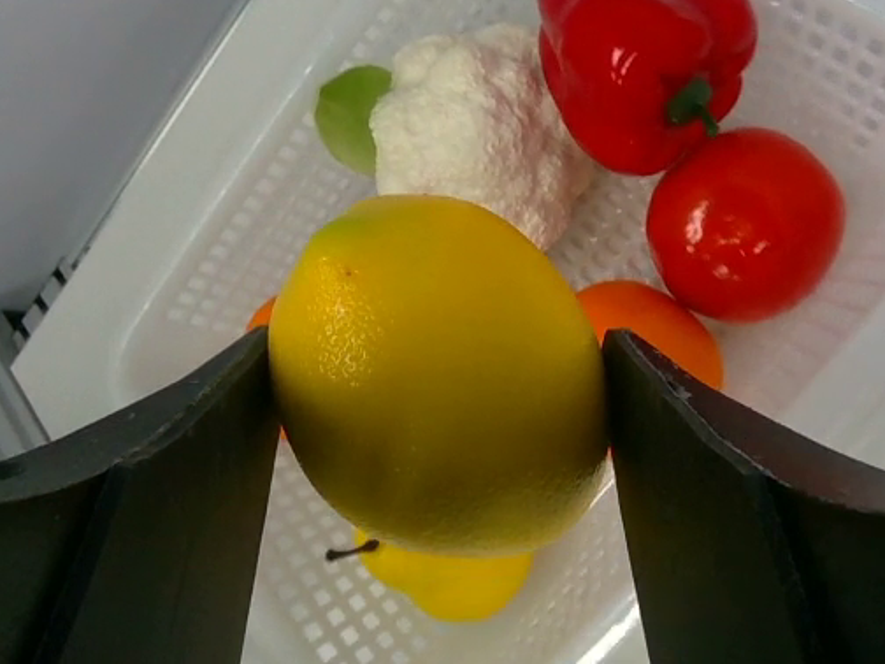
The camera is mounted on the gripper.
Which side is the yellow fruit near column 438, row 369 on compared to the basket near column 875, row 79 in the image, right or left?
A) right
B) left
B
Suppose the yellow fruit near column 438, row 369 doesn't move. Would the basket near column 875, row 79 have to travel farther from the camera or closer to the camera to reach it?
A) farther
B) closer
B
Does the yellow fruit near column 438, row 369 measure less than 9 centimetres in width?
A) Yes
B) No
A
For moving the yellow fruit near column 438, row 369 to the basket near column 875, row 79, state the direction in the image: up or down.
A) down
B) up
B
